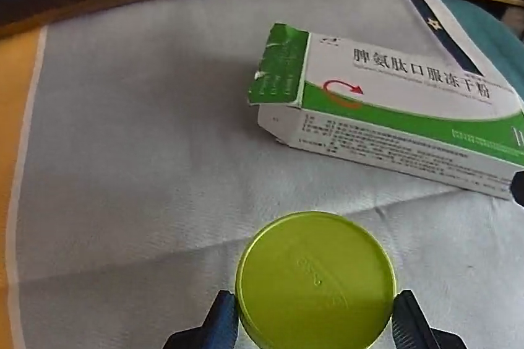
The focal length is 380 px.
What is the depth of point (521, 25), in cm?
41.6
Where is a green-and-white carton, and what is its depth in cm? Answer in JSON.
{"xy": [335, 96], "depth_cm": 17.1}
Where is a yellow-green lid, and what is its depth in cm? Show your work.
Location: (315, 286)
Edge pixels: (245, 249), (381, 330)
Apparent span = sqrt((381 - 245)^2 + (330 - 249)^2) = 158 px
Physical span: about 5.2 cm
Depth = focal length * physical span / apparent span = 380 * 5.2 / 158 = 12.5 cm
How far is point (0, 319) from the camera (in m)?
0.114
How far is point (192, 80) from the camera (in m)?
0.203
